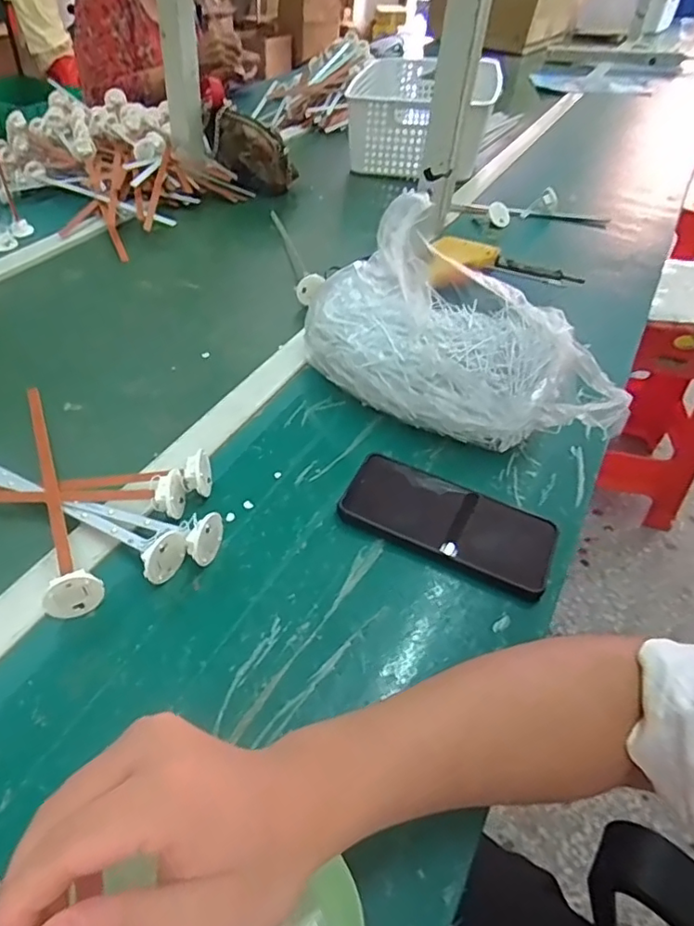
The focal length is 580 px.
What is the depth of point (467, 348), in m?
0.475
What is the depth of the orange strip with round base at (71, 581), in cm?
47.8
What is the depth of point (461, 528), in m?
0.458
